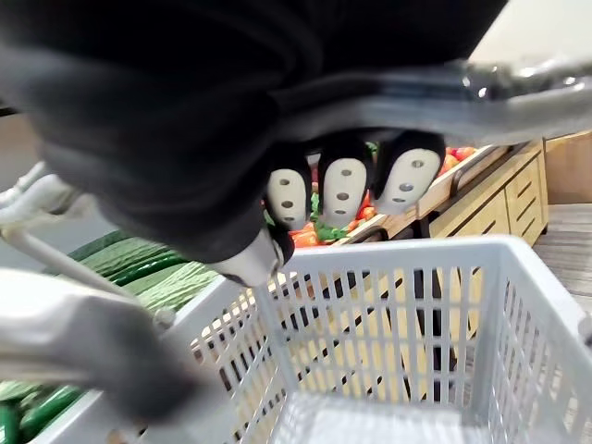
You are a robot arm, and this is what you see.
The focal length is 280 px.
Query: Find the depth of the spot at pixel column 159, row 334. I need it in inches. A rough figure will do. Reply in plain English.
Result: The distance between the lens and the spot at pixel column 159, row 334 is 6 in.
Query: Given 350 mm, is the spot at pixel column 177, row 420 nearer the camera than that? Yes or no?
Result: yes
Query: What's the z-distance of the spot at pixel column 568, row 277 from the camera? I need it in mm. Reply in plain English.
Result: The spot at pixel column 568, row 277 lies at roughly 1183 mm from the camera.
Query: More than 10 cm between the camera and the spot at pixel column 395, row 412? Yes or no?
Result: yes
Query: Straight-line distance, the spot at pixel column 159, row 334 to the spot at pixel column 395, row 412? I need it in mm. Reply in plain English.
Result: Between the spot at pixel column 159, row 334 and the spot at pixel column 395, row 412, the distance is 263 mm.
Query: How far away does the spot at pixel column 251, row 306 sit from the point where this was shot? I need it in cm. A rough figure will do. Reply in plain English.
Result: The camera sees the spot at pixel column 251, row 306 at a depth of 28 cm.
